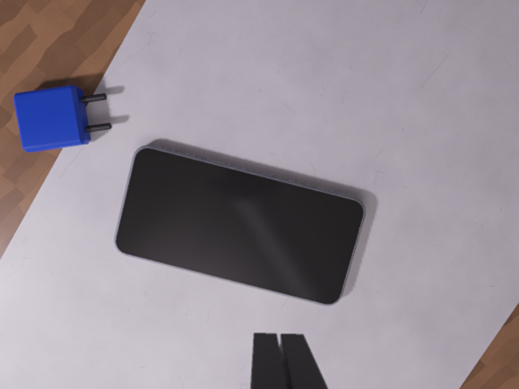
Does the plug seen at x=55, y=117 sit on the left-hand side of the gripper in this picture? yes
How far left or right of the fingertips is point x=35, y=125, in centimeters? left 13.8cm
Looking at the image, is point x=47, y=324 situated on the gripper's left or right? left
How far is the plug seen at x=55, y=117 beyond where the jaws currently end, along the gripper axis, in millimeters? about 146mm
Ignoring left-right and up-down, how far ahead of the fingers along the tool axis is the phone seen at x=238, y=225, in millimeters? about 153mm
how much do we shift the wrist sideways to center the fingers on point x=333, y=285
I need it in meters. right 0.053m
